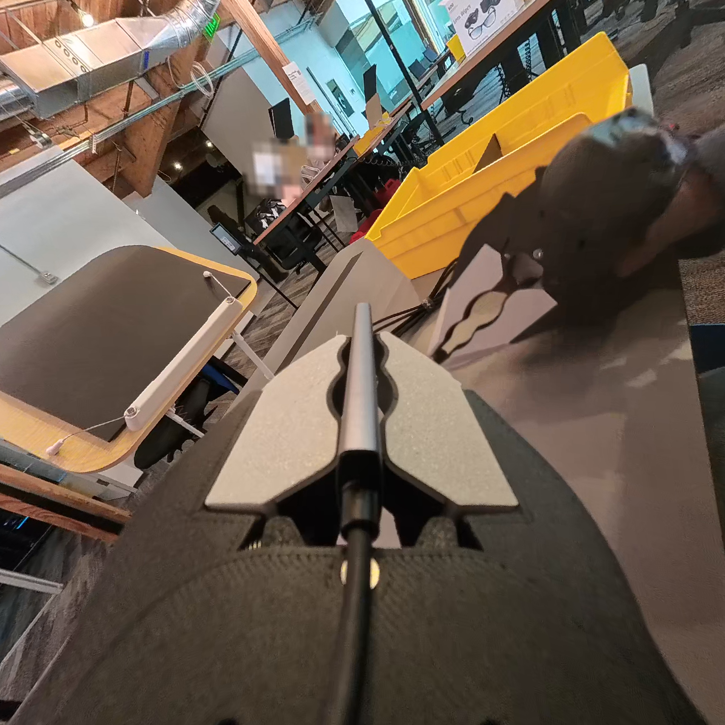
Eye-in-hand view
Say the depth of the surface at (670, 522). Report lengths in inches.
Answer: 5.8 inches.
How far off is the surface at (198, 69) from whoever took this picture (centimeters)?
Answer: 438.7 centimeters.
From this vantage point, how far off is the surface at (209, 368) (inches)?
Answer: 79.4 inches.
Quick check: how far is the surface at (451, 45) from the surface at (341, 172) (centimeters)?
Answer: 120.0 centimeters.
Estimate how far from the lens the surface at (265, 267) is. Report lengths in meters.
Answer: 4.615 meters.
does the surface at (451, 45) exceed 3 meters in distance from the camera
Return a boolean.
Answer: False
